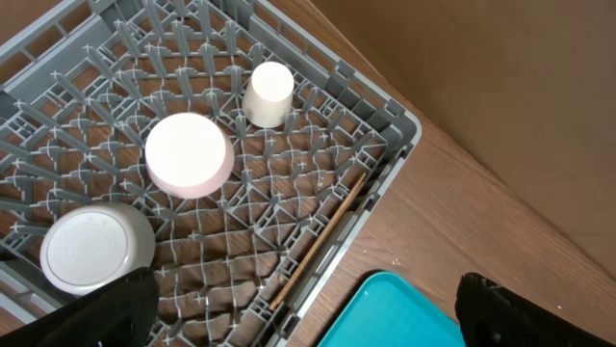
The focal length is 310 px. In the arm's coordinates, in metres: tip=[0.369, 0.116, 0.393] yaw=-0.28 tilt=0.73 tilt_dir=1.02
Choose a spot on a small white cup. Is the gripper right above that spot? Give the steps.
Small white cup: pixel (99, 242)
Spot straight below the gripper: (246, 257)
Gap right in the picture ≈ -0.169 m
Gap up in the picture ≈ 0.016 m
Picture right, in the arm's axes = (cos(yaw), sin(yaw)) = (cos(-0.28), sin(-0.28)) = (0.961, -0.276)
Picture up, in the arm's axes = (-sin(yaw), cos(yaw)) = (0.276, 0.961)
Move = gap right * picture right + gap up * picture up = -0.169 * (0.961, -0.276) + 0.016 * (0.276, 0.961) = (-0.158, 0.062) m
Target = tip + move = (0.369, 0.116) + (-0.158, 0.062) = (0.211, 0.178) m
Distance to move = sqrt((-0.158)^2 + 0.062^2) = 0.170 m
Lined up (within 0.02 m)? 0.170 >= 0.02, so no
